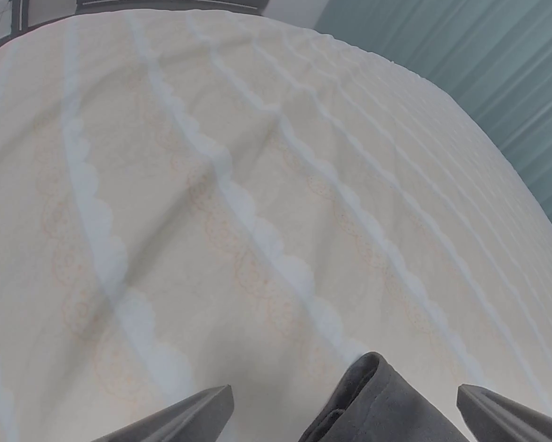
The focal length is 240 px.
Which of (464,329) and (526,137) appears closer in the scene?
(464,329)

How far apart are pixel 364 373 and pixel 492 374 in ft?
0.46

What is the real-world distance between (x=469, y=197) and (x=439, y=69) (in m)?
1.40

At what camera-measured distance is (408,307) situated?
0.463 ft

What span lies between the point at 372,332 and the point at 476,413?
0.249ft

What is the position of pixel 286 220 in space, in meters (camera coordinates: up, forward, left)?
(0.000, 0.153, -0.006)

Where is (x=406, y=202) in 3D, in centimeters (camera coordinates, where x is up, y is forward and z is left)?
(2.1, 21.1, -12.1)

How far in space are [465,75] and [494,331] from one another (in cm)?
153.4

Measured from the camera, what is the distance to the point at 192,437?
0.06m

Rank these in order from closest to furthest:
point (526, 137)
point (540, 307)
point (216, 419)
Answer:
point (216, 419), point (540, 307), point (526, 137)

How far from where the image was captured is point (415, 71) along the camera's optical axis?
128.6cm

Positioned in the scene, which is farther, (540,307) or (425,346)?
(540,307)

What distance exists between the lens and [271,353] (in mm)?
104

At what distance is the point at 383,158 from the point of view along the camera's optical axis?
24.6 centimetres

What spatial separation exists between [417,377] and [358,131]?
0.820 ft

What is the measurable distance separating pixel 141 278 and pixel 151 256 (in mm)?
12

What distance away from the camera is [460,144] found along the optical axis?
436 mm

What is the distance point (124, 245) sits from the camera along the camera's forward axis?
0.11 m

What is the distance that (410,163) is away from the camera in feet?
0.87

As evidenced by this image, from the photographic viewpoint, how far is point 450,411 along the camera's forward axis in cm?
10.0

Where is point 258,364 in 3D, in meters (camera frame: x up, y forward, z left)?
(-0.064, 0.100, 0.011)

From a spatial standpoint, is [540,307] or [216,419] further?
[540,307]

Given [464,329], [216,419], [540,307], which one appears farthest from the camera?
[540,307]
